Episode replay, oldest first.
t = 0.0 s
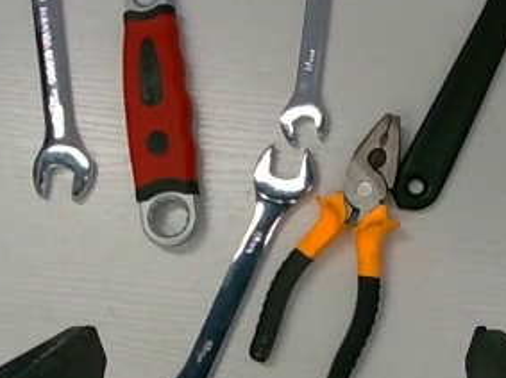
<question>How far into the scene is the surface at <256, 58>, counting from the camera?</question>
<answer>38.8 cm.</answer>
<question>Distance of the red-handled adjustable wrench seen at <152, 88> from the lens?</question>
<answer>38.0 cm.</answer>
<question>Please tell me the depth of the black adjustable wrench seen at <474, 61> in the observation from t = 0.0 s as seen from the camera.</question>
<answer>35.9 cm.</answer>
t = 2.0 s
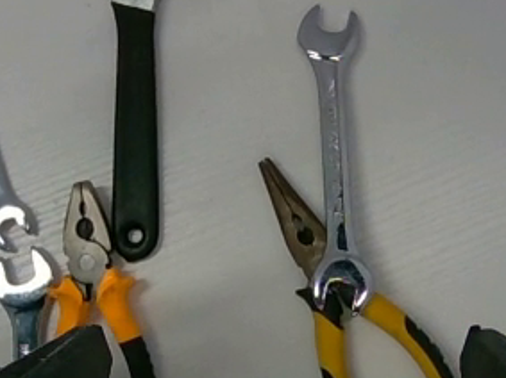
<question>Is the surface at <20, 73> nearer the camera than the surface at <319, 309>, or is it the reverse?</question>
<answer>The surface at <319, 309>.</answer>
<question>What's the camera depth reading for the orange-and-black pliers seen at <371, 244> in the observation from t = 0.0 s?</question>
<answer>34.3 cm.</answer>
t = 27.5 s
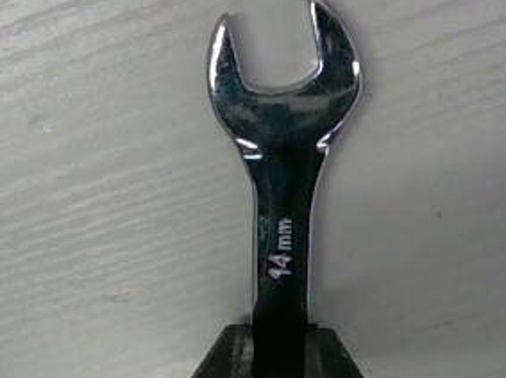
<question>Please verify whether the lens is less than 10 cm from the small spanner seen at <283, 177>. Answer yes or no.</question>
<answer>No.</answer>
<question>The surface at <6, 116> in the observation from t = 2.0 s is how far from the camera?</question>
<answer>37.9 cm.</answer>
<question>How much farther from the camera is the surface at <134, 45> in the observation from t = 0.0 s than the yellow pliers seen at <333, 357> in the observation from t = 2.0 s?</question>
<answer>6.4 cm.</answer>
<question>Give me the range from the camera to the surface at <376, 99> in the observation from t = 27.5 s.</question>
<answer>13.3 cm.</answer>
